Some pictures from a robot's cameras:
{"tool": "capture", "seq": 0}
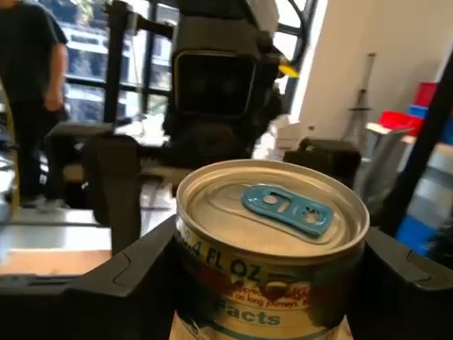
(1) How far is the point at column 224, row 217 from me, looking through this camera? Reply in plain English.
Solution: 8.4 cm, roughly.
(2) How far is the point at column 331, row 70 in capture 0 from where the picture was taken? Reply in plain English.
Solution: Depth: 331.6 cm.
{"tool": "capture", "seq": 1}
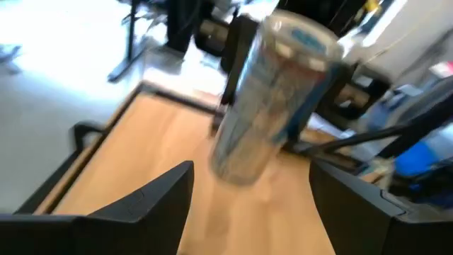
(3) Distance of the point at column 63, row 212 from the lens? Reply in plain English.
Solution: Roughly 33.2 cm.
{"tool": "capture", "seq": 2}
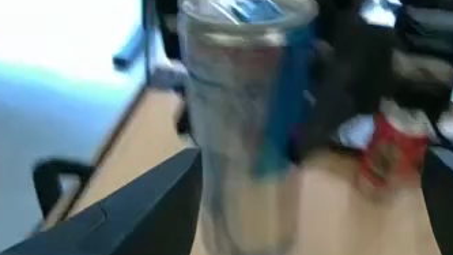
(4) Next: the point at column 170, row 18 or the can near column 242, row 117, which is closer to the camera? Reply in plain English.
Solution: The can near column 242, row 117 is the nearer one.
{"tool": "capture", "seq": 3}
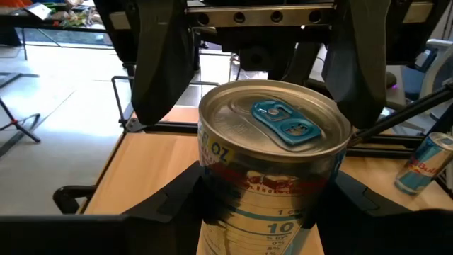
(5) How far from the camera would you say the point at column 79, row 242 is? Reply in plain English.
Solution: About 3.6 cm.
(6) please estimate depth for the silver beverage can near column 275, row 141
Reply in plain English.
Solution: 7.7 cm, roughly.
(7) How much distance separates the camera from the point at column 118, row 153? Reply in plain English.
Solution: The point at column 118, row 153 sits about 46.2 cm away.
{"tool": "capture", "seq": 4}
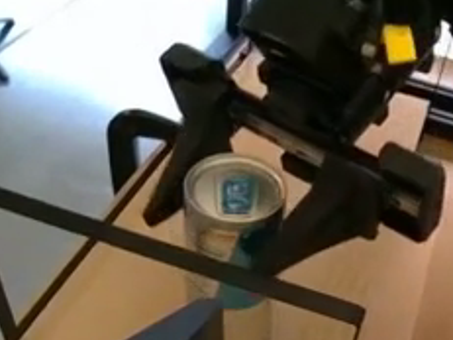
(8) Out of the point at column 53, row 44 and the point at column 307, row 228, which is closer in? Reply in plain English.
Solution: The point at column 307, row 228, I think.
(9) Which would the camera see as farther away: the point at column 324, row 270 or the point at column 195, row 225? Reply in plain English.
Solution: I'd go with the point at column 324, row 270.
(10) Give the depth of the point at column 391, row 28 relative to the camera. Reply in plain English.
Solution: Approximately 31.4 cm.
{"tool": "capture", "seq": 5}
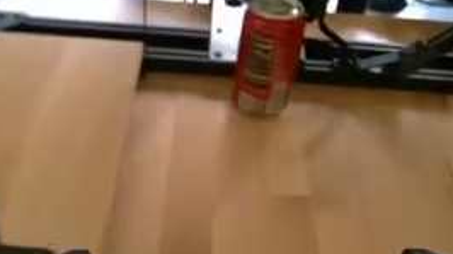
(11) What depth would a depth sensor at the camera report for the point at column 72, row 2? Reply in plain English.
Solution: 75.9 cm from the camera.
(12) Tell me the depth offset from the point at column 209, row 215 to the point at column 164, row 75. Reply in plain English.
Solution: Just about 15.8 cm.
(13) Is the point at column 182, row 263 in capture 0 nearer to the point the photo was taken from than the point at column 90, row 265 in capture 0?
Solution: Yes.
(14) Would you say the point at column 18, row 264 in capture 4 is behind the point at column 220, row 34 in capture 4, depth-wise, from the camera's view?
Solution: No.
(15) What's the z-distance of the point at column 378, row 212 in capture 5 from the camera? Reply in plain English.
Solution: Roughly 53.4 cm from the viewpoint.
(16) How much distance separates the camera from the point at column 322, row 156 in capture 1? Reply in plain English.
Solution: Roughly 70.9 cm from the viewpoint.
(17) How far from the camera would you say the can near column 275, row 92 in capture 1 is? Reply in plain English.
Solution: The depth is 12.9 cm.
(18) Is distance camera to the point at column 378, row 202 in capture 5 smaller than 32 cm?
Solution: No.
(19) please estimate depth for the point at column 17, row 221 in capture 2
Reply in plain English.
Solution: That's 147.6 cm.
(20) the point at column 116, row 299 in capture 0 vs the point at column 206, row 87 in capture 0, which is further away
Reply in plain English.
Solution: The point at column 206, row 87 in capture 0, I'd say.
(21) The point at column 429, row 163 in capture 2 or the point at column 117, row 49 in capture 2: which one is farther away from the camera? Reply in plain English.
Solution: I think the point at column 117, row 49 in capture 2.
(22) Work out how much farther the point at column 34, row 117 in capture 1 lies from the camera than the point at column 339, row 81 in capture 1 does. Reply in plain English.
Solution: 122.6 cm farther.
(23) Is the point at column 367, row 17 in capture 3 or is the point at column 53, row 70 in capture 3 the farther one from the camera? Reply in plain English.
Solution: The more distant is the point at column 53, row 70 in capture 3.
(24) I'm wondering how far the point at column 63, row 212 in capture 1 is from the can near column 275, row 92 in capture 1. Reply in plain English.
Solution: I'd say 36.6 cm.
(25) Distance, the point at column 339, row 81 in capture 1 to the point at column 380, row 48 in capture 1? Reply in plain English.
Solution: Roughly 348.8 cm in a straight line.
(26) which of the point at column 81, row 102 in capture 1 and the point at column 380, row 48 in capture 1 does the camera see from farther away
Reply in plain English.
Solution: It would be the point at column 380, row 48 in capture 1.
